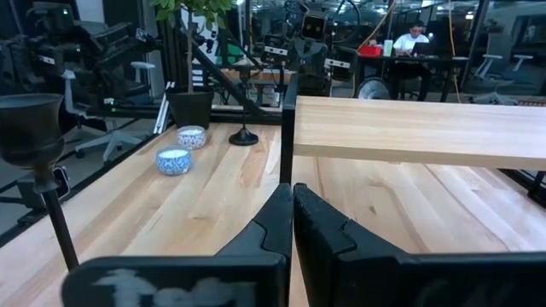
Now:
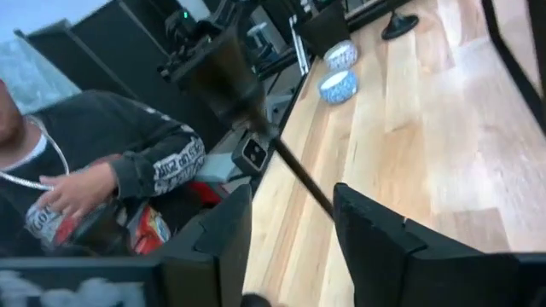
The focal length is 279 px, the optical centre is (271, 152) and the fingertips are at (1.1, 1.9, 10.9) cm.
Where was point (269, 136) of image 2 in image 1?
[48, 188]
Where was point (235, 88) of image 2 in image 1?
[34, 141]
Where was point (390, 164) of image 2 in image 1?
[175, 245]
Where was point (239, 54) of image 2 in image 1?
[56, 117]
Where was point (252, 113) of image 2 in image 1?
[38, 165]
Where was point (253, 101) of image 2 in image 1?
[45, 156]
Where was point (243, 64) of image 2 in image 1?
[56, 126]
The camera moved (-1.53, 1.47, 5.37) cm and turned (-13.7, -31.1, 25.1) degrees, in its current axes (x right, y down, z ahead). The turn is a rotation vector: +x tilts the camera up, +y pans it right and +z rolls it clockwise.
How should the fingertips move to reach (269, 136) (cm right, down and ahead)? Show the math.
In image 1: (48, 188)
Lens distortion: small
Corrected for the turn = (48, 188) rotated by (13.7, 31.1, -25.1) degrees = (247, 163)
Shift in y = 163 − 136 = 27 px
Pixels from centre = 163 − 152 = 11 px
Depth = (focal length × move down − pixels from centre × move ahead) / shift = (279 × 1.47 − 11 × 5.37) / 27 = (410.13 − 59.07) / 27 = 351.06 / 27 = 13.0 cm
Right of the camera = (x − centre x) × depth / focal length = (269 − 271) × 13.0 / 279 = -0.1 cm
Down from the camera = (y − centre y) × depth / focal length = (136 − 152) × 13.0 / 279 = -0.7 cm
From the fingertips = (right, down, depth) − fingertips = (-0.1, -0.7, 13.0) − (1.1, 1.9, 10.9) = (-1.2, -2.6, 2.1) cm
Between the fingers? no
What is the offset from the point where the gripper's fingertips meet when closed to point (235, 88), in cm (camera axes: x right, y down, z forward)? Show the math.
In image 1: (34, 141)
Lens distortion: small
Corrected for the turn = (34, 141) rotated by (13.7, 31.1, -25.1) degrees = (222, 135)
Shift in y = 135 − 88 = 47 px
Pixels from centre = 135 − 152 = -17 px
Depth = (focal length × move down − pixels from centre × move ahead) / shift = (279 × 1.47 − (-17) × 5.37) / 47 = (410.13 − (-91.29)) / 47 = 501.42 / 47 = 10.7 cm
Right of the camera = (x − centre x) × depth / focal length = (235 − 271) × 10.7 / 279 = -1.4 cm
Down from the camera = (y − centre y) × depth / focal length = (88 − 152) × 10.7 / 279 = -2.5 cm
From the fingertips = (right, down, depth) − fingertips = (-1.4, -2.5, 10.7) − (1.1, 1.9, 10.9) = (-2.5, -4.4, -0.2) cm
Between the fingers? no
